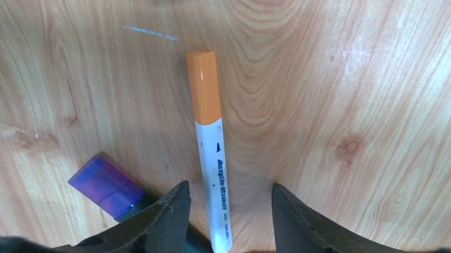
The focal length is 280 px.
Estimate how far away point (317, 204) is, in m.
0.15
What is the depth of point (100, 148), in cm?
15.1
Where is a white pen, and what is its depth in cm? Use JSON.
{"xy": [201, 60], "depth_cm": 11.1}
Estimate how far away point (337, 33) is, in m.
0.11
